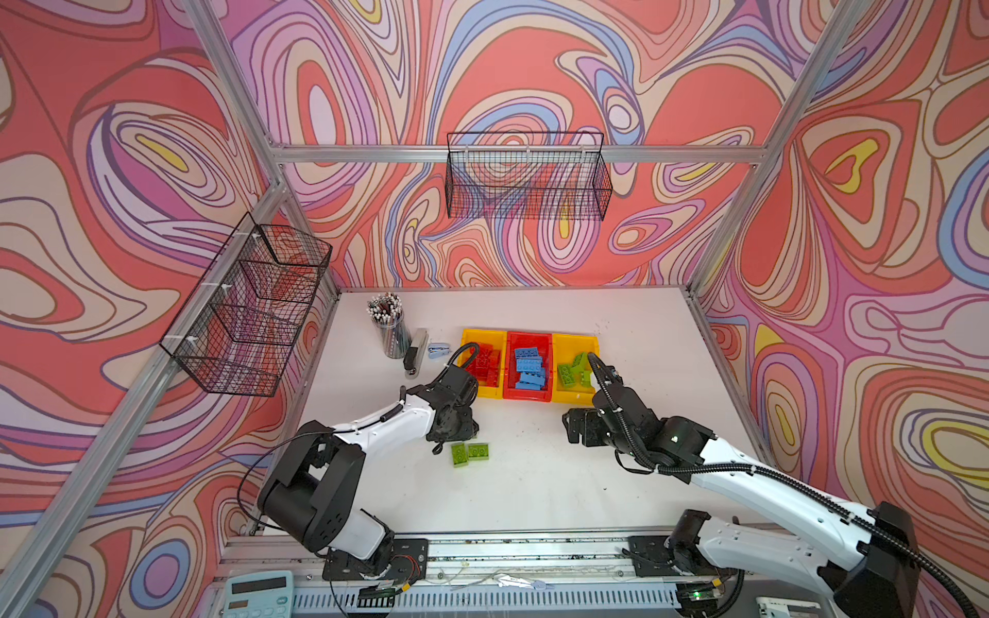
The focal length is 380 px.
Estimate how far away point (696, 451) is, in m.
0.526
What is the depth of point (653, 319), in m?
1.183
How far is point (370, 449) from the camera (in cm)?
49.5
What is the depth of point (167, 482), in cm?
63.6
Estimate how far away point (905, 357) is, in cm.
62.1
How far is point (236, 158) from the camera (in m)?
0.827
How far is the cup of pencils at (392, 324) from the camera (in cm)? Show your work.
Opposite edges: (379, 293), (406, 356)
Actual size ≈ 18.9 cm
Size in the image = sqrt((406 - 379)^2 + (356 - 293)^2) = 69 px
Distance = focal length * actual size / size in the image = 380 * 18.9 / 69 = 104.1 cm
